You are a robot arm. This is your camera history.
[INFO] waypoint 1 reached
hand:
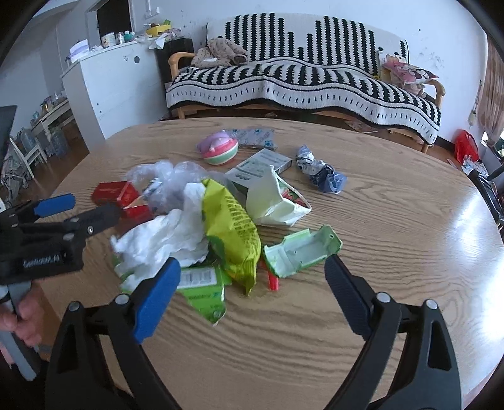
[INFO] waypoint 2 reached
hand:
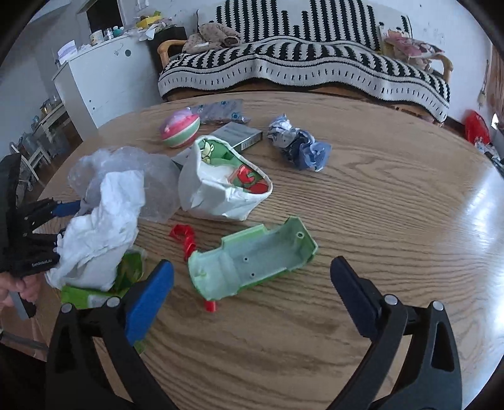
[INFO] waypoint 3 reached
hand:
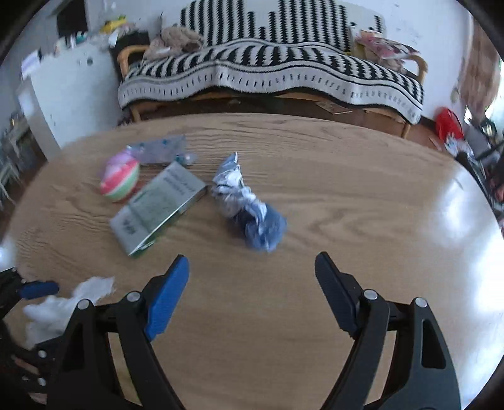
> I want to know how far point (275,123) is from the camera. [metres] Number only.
0.270
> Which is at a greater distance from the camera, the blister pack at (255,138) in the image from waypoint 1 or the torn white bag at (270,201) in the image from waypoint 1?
blister pack
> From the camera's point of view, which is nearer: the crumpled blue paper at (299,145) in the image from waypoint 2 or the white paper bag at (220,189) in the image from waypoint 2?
white paper bag
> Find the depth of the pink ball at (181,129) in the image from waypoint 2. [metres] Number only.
0.224
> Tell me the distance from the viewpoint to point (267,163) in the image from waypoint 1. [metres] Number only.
0.280
